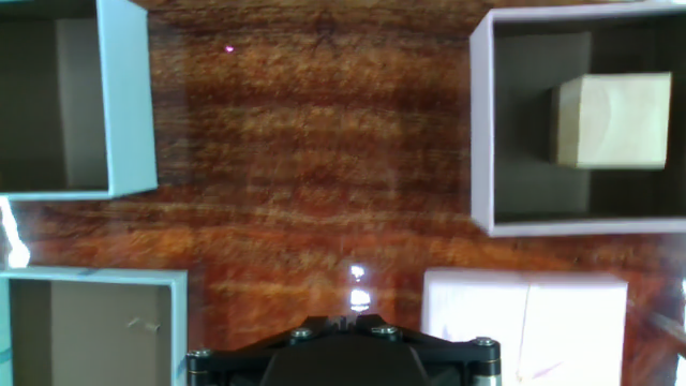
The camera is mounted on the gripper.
1. From this vantage point, how far off is the spot at pixel x=578, y=87?
A: 34 cm
B: 18 cm
C: 62 cm
D: 113 cm
A
2. Is the spot at pixel x=548, y=54 nearer than 30 cm to the camera or not?
A: Yes
B: No
B
3. Find the depth of the spot at pixel x=600, y=281.
A: 39 cm
B: 64 cm
A
4. depth of the spot at pixel x=13, y=252
A: 94 cm
B: 44 cm
B
5. How far does the camera sit from the spot at pixel x=585, y=234?
A: 88 cm
B: 190 cm
C: 40 cm
C
